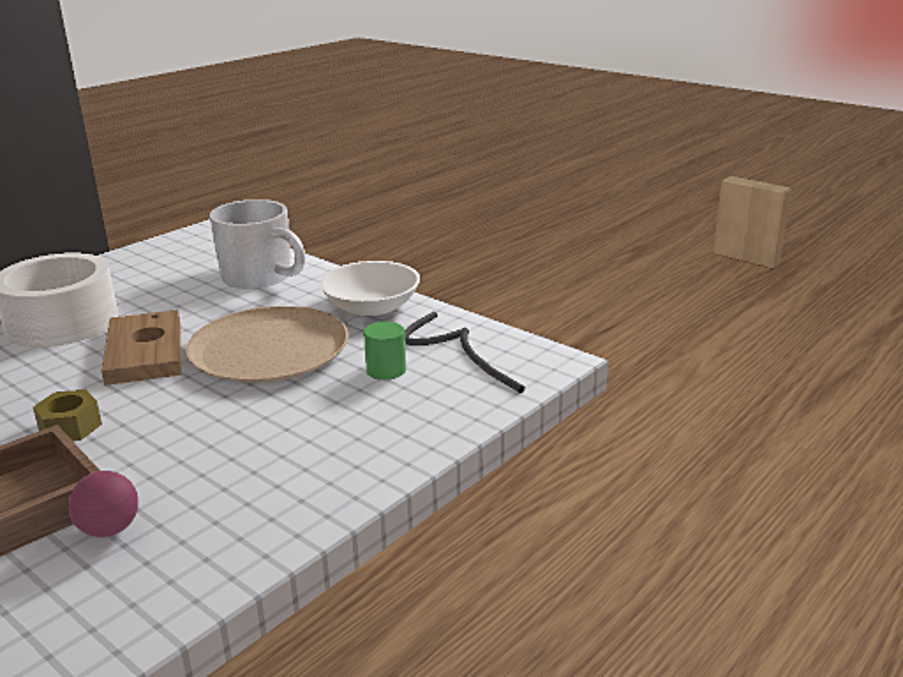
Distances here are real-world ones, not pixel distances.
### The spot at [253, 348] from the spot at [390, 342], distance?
13.4 cm

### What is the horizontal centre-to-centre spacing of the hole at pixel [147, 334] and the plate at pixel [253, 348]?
10.3 cm

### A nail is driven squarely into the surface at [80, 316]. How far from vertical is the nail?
90 deg

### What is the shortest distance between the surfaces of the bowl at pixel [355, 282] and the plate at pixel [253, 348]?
1.1 cm

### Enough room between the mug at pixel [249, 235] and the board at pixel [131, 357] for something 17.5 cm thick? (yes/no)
no

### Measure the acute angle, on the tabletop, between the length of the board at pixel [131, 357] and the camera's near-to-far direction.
15 deg

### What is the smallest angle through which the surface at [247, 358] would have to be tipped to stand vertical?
90 deg

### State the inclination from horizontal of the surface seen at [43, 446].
89 deg

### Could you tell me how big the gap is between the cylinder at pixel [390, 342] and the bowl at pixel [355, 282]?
6.3 cm

